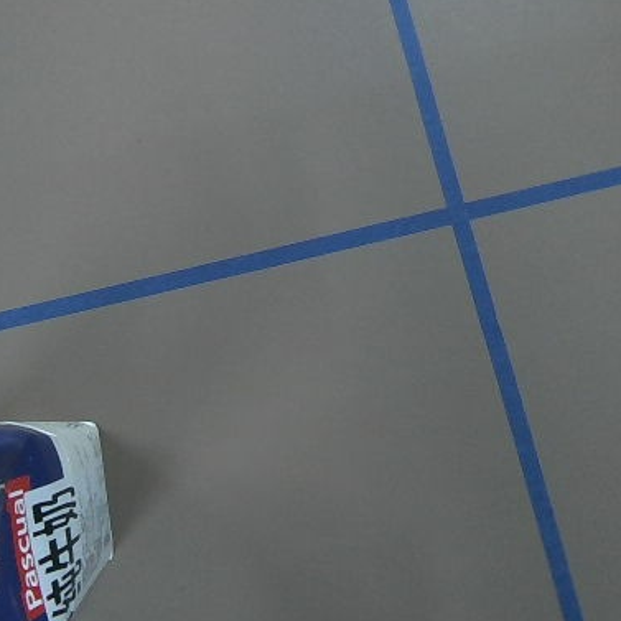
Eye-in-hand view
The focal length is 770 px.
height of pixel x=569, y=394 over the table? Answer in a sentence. Its height is 0.0 cm.
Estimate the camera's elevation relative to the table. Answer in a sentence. It's 41.7 cm up.
